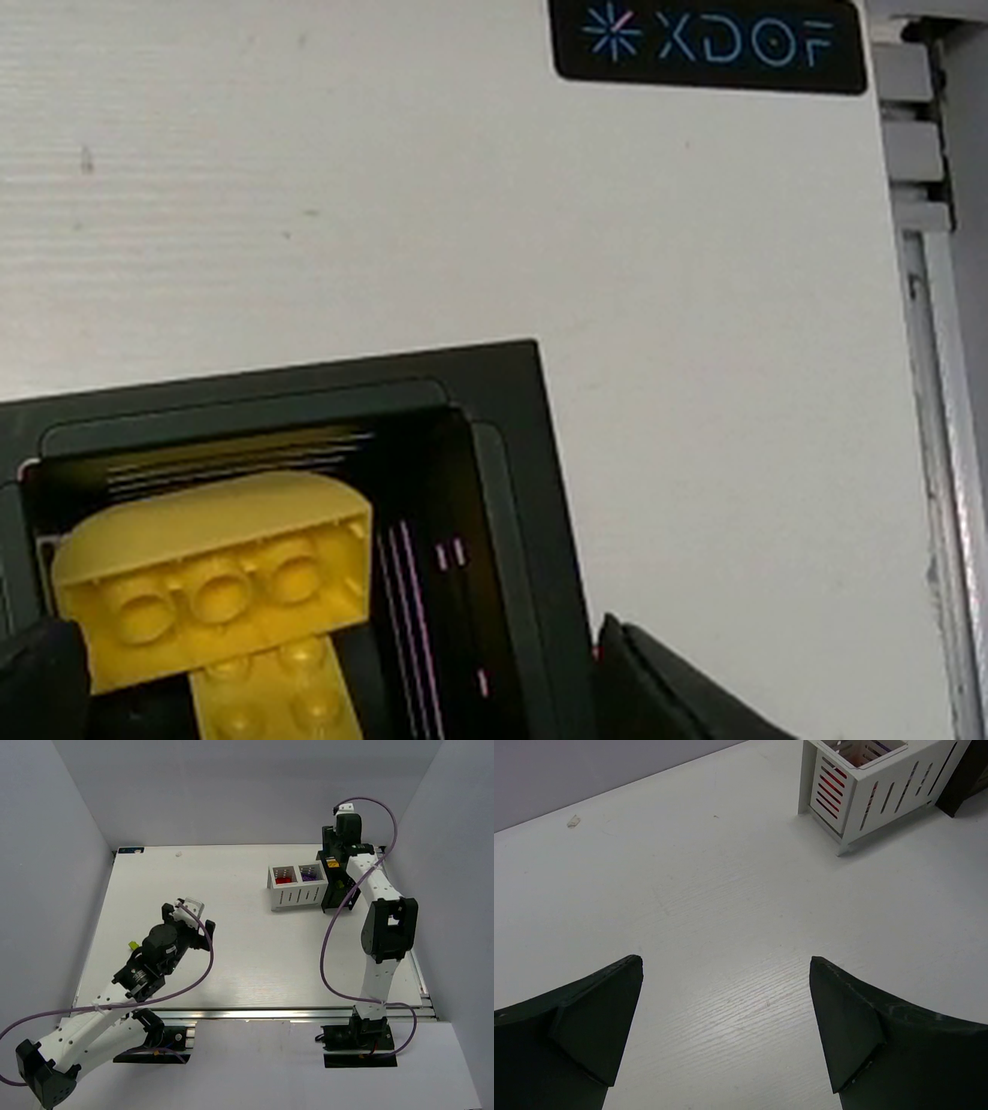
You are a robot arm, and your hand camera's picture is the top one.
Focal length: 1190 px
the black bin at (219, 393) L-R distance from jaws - 2.2 cm to the left.
